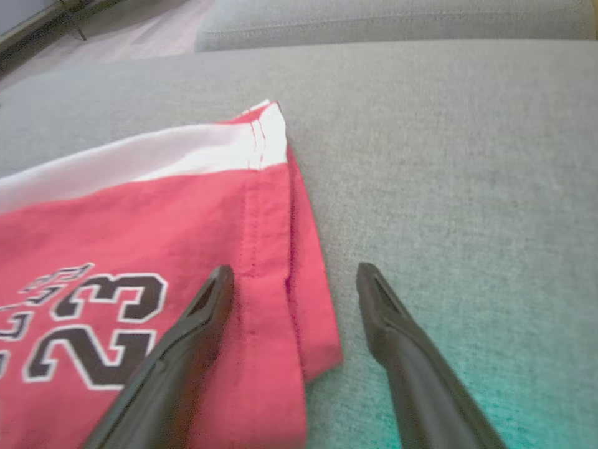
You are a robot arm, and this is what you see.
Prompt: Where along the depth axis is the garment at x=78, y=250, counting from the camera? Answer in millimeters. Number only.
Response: 119

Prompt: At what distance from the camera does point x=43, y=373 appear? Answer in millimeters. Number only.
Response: 73

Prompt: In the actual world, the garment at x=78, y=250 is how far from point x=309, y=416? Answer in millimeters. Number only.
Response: 108

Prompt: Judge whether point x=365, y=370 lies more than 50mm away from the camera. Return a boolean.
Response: true

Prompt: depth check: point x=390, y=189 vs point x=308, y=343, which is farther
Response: point x=390, y=189

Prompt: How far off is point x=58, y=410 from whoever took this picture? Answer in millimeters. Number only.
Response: 68

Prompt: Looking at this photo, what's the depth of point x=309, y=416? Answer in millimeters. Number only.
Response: 89

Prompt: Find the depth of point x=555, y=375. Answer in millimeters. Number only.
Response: 85

